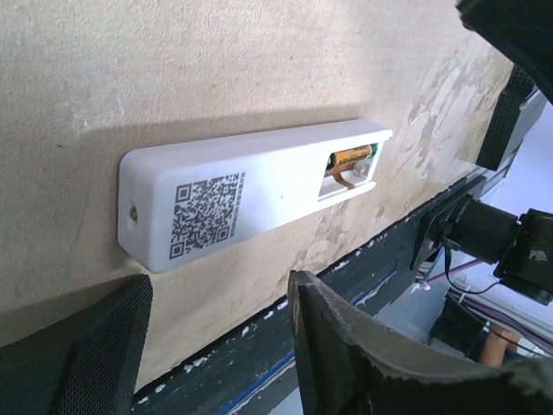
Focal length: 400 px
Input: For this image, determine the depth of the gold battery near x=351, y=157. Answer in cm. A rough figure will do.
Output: 19 cm
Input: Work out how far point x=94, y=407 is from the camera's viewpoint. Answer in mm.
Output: 85 mm
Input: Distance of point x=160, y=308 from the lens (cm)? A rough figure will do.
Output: 16 cm
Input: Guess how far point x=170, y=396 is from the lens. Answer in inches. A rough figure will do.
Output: 7 in
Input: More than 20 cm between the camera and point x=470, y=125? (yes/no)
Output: yes
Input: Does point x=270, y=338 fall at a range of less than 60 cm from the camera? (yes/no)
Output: yes
